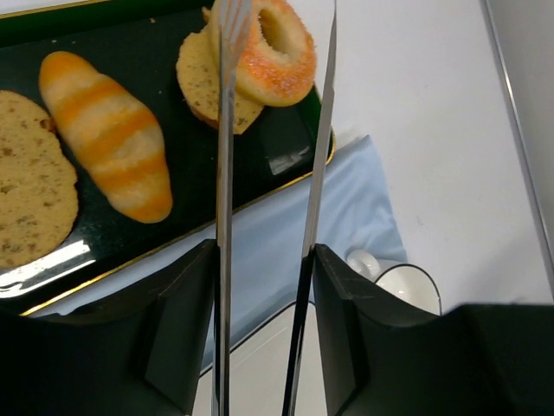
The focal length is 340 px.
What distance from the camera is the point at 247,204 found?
28.9 centimetres

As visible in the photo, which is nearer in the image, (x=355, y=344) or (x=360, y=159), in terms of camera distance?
(x=355, y=344)

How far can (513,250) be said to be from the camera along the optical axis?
497 mm

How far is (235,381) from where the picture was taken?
0.284 m

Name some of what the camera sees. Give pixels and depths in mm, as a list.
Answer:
- bread (279, 54): 262 mm
- black tray (286, 152): 325 mm
- toast slice (201, 81): 265 mm
- striped croissant (112, 130): 227 mm

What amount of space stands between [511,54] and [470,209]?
0.283 metres

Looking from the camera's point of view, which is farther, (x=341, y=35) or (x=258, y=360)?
(x=341, y=35)

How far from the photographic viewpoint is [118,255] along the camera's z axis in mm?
259

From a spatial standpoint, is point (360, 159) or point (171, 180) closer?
point (171, 180)

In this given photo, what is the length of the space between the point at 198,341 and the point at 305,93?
0.720ft

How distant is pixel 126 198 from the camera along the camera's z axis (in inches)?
9.43

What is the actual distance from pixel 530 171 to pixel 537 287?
182mm

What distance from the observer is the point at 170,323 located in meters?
0.088

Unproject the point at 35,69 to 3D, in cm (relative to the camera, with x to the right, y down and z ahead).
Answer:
(-16.9, -9.9, 23.5)

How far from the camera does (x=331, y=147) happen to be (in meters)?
0.330

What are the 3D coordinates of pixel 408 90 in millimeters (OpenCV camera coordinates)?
(157, -144, 405)

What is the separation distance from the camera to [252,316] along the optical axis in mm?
301

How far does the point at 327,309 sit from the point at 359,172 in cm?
25.3
